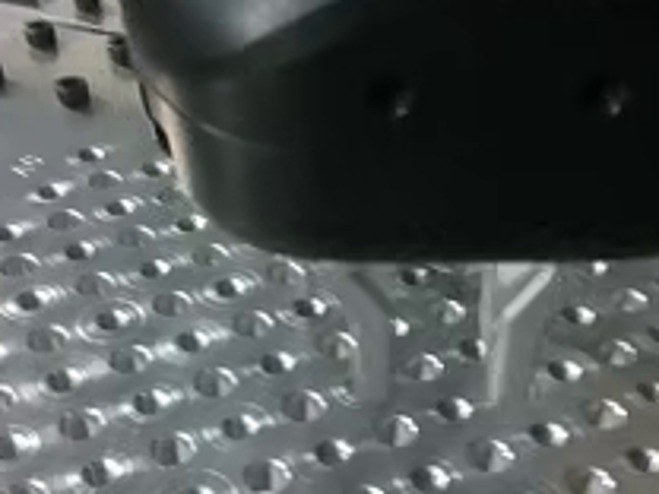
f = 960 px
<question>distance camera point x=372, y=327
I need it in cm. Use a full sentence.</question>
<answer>Relative to the camera, point x=372, y=327 sits at a depth of 21.9 cm.</answer>
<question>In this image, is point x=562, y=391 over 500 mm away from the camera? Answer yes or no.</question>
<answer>No</answer>
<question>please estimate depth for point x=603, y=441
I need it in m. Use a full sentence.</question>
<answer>Relative to the camera, point x=603, y=441 sits at a depth of 0.194 m.</answer>
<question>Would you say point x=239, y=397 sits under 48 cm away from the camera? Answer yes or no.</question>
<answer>Yes</answer>
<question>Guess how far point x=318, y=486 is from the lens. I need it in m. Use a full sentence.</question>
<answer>Point x=318, y=486 appears at a camera distance of 0.183 m.</answer>
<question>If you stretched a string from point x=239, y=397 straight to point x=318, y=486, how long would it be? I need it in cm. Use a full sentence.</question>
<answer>Point x=239, y=397 and point x=318, y=486 sit about 2.9 cm from each other.</answer>
